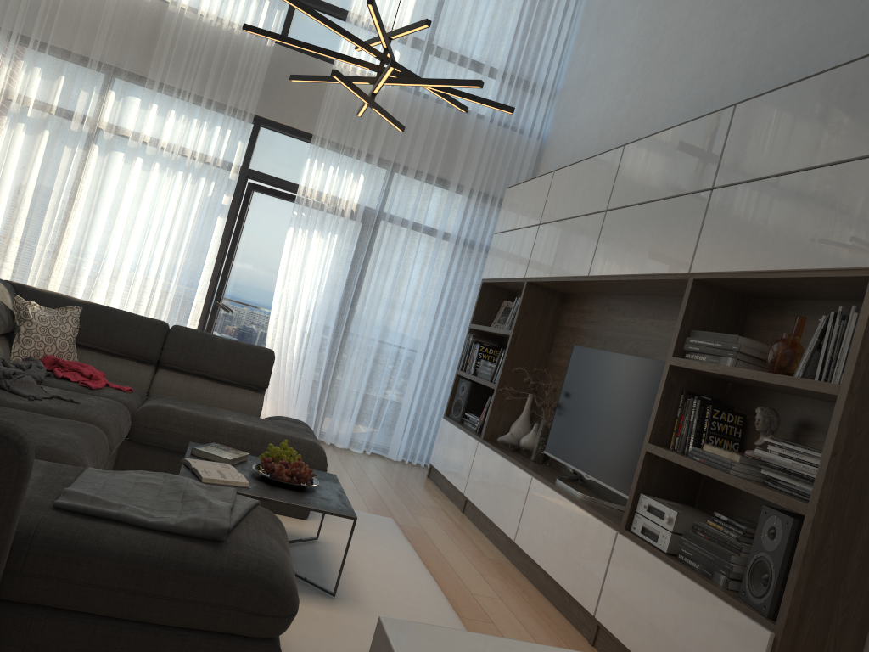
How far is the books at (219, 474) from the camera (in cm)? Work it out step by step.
Edges: (182, 459), (249, 485)
Actual size: about 28.8 cm
Size in pixels = sqrt((249 - 182)^2 + (485 - 459)^2) = 72 px
Focal length: about 750 px
Depth = focal length * actual size / size in pixels = 750 * 28.8 / 72 = 300.0 cm
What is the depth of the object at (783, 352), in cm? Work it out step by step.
Edges: (788, 334), (788, 375)
Actual size: about 15.4 cm
Size in pixels = 375 - 334 = 41 px
Depth = focal length * actual size / size in pixels = 750 * 15.4 / 41 = 281.7 cm
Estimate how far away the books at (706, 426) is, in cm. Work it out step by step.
Edges: (700, 395), (700, 447)
Actual size: about 22.1 cm
Size in pixels = 447 - 395 = 52 px
Depth = focal length * actual size / size in pixels = 750 * 22.1 / 52 = 318.8 cm
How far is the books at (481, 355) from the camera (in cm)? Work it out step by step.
Edges: (483, 342), (473, 374)
Actual size: about 27.0 cm
Size in pixels = sqrt((483 - 473)^2 + (374 - 342)^2) = 34 px
Depth = focal length * actual size / size in pixels = 750 * 27.0 / 34 = 595.6 cm
